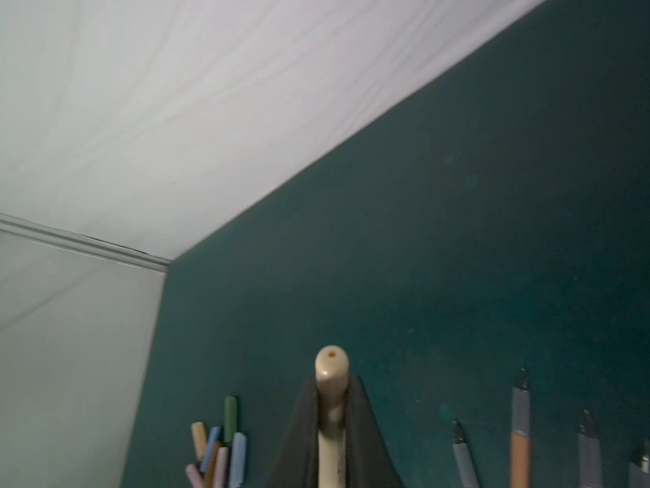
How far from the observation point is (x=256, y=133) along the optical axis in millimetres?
459

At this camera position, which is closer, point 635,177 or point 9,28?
point 635,177

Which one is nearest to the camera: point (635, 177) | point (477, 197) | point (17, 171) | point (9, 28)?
point (635, 177)

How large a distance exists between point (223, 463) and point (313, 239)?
33.5cm

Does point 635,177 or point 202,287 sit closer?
point 635,177

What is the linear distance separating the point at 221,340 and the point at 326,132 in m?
0.406

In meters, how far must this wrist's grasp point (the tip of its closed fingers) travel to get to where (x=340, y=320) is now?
0.268

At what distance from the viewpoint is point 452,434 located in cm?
24.2

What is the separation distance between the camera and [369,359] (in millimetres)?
316

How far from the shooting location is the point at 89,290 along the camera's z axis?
0.721m

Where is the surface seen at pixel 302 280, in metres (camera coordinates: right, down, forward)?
(-0.033, 0.052, 0.428)

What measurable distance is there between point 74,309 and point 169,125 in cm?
54.7

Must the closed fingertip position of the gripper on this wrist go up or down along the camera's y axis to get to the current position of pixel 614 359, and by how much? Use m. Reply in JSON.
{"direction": "down", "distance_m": 0.029}

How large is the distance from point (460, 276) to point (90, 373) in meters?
0.837

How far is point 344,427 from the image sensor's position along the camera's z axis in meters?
0.080

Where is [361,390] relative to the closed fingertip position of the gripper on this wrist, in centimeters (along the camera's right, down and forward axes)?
(0.9, -0.6, -1.1)

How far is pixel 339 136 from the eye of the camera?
467 mm

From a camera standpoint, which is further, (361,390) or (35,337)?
(35,337)

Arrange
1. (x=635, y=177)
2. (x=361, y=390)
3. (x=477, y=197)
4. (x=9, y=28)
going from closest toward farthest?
(x=361, y=390) → (x=635, y=177) → (x=477, y=197) → (x=9, y=28)

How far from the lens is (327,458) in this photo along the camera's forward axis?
6.4 cm

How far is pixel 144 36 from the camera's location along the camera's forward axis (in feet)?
1.077

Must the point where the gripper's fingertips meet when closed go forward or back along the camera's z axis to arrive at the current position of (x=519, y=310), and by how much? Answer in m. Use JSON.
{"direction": "forward", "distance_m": 0.138}

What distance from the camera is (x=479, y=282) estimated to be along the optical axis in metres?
0.261

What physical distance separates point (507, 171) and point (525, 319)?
13.7 centimetres

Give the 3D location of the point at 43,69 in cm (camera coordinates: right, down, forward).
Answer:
(-36.1, -20.9, 35.8)

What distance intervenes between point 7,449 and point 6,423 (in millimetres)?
42

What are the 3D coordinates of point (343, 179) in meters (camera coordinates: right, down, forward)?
(0.031, -0.097, 0.434)
